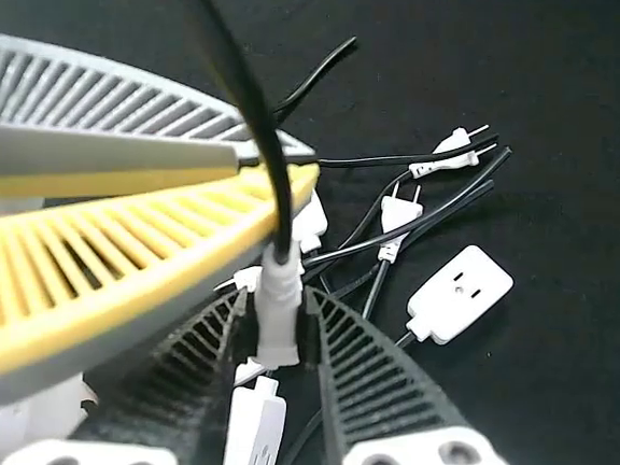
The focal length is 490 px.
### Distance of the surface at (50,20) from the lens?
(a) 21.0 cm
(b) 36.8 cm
b

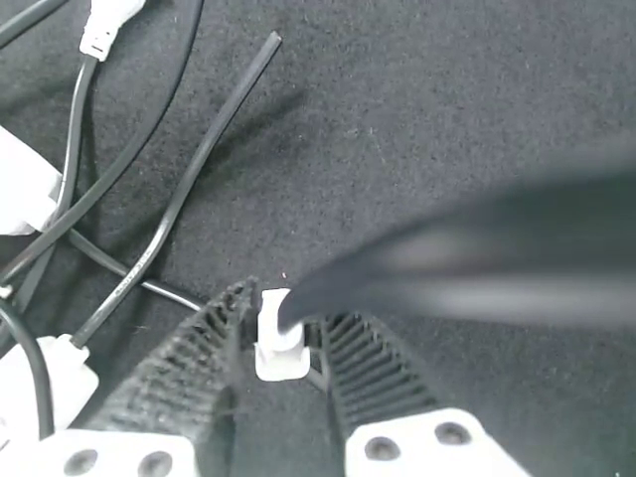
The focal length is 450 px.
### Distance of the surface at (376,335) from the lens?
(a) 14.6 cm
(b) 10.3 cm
b

